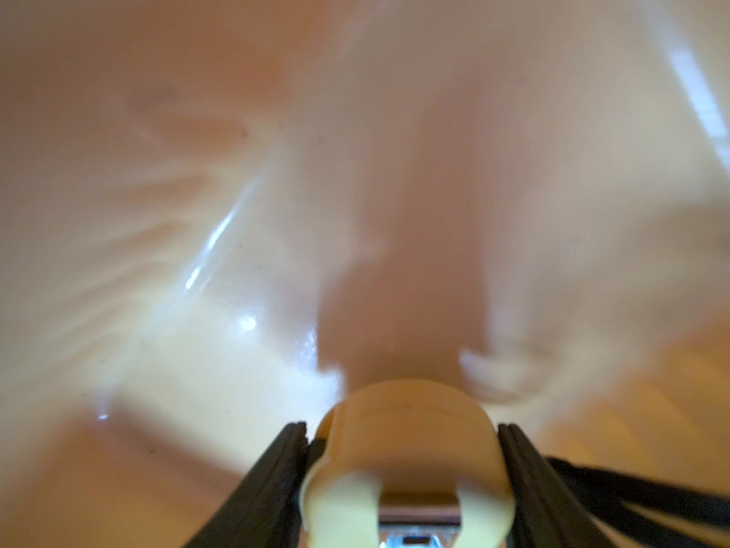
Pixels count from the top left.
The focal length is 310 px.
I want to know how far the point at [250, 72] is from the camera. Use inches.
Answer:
About 3.2 inches from the camera.
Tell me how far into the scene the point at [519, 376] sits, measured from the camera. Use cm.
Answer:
11.1 centimeters from the camera.
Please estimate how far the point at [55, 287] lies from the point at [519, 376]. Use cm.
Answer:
I'd say 16.0 centimeters.
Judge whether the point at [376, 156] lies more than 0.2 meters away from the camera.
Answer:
no
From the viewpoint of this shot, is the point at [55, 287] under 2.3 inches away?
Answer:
no
